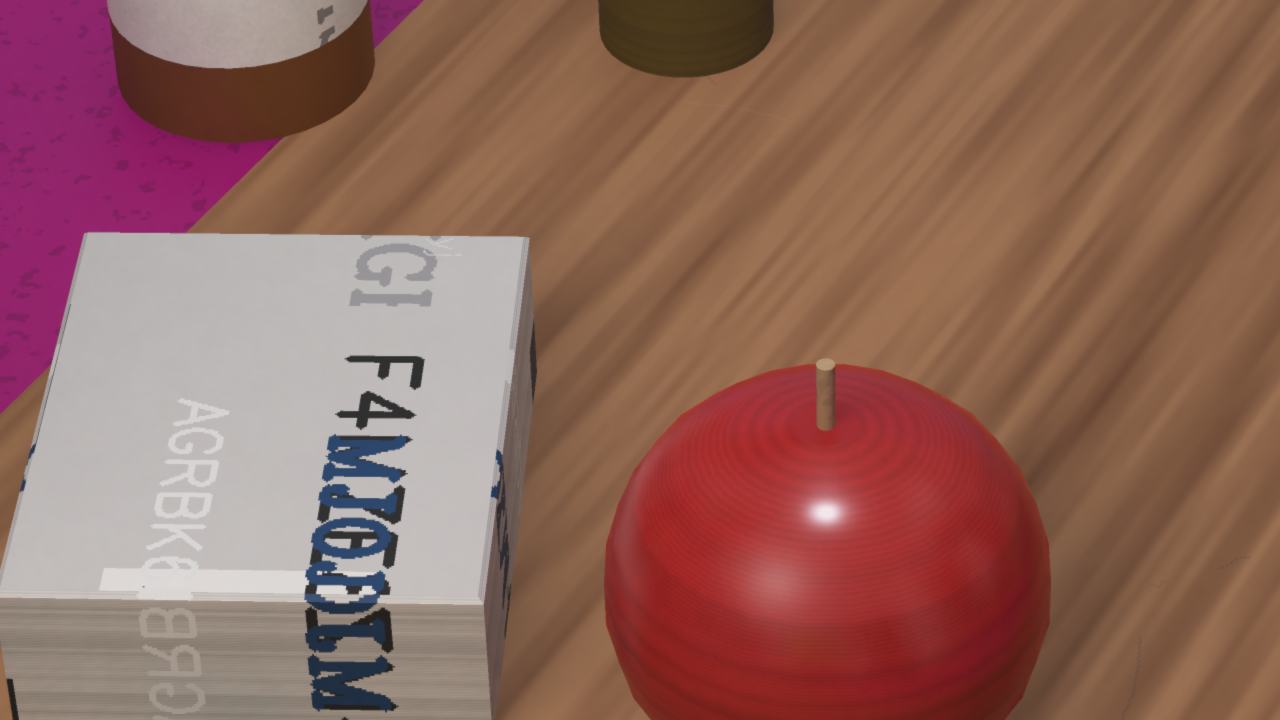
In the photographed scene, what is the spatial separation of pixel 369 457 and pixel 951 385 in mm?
101

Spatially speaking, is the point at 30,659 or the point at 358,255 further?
the point at 358,255

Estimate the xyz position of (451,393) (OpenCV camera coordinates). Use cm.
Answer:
(-2.7, 0.5, 66.2)

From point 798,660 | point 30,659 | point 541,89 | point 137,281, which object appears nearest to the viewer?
point 798,660

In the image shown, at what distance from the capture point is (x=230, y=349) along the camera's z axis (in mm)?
671

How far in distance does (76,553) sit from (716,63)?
0.579ft

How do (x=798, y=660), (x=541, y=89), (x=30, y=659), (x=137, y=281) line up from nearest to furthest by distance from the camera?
(x=798, y=660)
(x=30, y=659)
(x=137, y=281)
(x=541, y=89)

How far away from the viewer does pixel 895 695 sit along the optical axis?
23.63 inches

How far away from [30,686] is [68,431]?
0.127 feet

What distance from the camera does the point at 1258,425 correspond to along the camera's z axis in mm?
693

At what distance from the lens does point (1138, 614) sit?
0.661 metres

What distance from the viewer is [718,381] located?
2.314ft

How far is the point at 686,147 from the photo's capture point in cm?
75.3

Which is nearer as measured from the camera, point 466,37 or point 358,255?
point 358,255

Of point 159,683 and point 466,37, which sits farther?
point 466,37

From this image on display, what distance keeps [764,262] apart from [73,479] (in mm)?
131

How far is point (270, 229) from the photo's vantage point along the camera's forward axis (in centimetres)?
73.9

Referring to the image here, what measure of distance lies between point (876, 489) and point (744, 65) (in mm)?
183

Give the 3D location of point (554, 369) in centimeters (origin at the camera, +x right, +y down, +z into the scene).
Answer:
(-1.3, 0.1, 70.9)

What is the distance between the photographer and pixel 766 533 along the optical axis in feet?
1.965

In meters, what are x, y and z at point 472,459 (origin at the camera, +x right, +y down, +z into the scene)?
(-0.024, 0.014, 0.650)

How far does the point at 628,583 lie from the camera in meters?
0.612

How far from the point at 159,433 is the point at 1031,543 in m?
0.129
